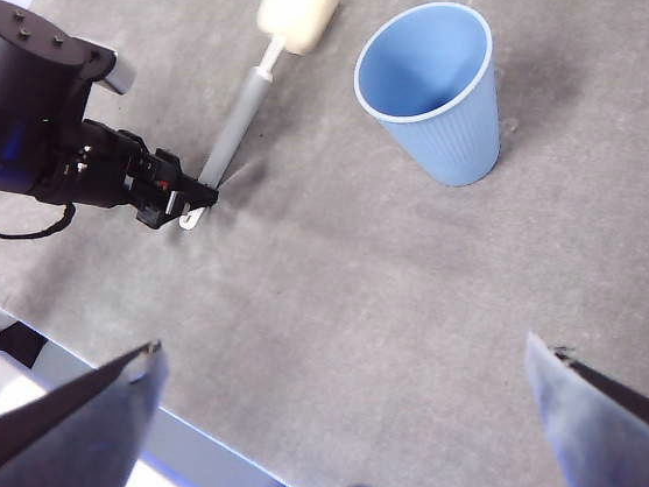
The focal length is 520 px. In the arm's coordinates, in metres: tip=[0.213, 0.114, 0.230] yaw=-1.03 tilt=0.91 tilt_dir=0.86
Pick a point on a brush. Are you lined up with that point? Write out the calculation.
Brush: at (237, 120)
Spot straight below the gripper: (485, 453)
Offset right in the picture ≈ -0.189 m
Offset up in the picture ≈ 0.290 m
Picture right, in the arm's axes = (cos(yaw), sin(yaw)) = (cos(-1.03), sin(-1.03)) = (0.515, -0.857)
Picture up, in the arm's axes = (-sin(yaw), cos(yaw)) = (0.857, 0.515)
Move = offset right × picture right + offset up × picture up = -0.189 × (0.515, -0.857) + 0.290 × (0.857, 0.515) = (0.151, 0.311) m
Goal = tip + move = (0.213, 0.114) + (0.151, 0.311) = (0.364, 0.425) m
Distance to move = √(0.151² + 0.311²) = 0.346 m
Lined up (within 0.02 m)? 0.346 ≥ 0.02, so no
